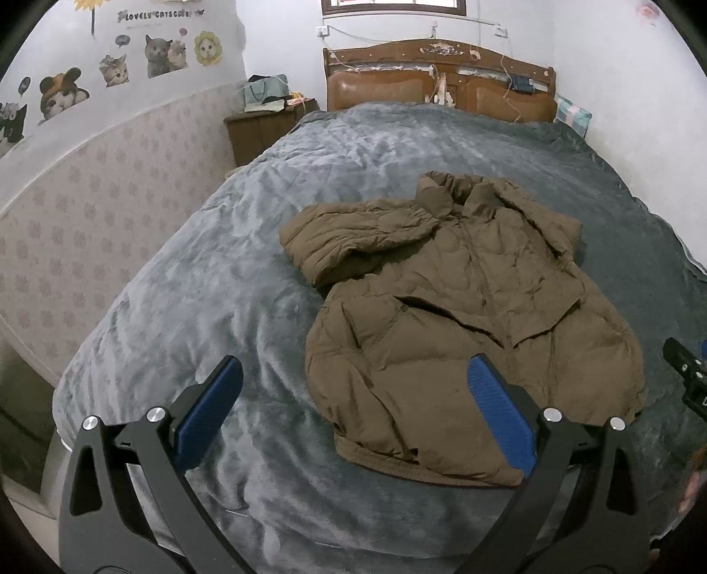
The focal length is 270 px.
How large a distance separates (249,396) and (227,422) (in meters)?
0.049

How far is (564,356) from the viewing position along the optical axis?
0.265m

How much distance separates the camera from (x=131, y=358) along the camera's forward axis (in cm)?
34.6

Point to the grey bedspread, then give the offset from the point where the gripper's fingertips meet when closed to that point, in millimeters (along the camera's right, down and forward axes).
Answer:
[221, 274], offset (-257, -53, 367)

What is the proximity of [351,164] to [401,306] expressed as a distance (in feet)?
2.262

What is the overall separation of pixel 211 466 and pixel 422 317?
1.083 ft

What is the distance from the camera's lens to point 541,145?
1155 millimetres

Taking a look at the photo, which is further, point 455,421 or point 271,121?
point 271,121

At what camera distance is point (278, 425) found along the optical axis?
0.959 ft

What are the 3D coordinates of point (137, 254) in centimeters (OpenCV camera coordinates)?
(-116.0, -15.6, 113.9)

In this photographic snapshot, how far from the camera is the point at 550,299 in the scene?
1.195ft

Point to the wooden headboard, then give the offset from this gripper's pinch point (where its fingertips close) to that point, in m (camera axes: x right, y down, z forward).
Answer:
[438,84], offset (0.611, -1.457, 1.383)

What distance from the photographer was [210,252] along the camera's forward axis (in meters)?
0.560

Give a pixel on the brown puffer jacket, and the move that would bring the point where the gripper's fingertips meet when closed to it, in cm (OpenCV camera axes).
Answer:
(464, 318), offset (14.3, 1.0, 19.8)

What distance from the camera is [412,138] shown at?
1.119 metres

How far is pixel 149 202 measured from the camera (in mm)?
1169

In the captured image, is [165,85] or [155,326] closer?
[155,326]

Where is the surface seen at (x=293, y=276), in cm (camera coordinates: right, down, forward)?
(-10.5, -1.2, 48.2)

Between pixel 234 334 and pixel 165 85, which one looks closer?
pixel 234 334

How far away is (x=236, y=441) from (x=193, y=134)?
1.849 metres
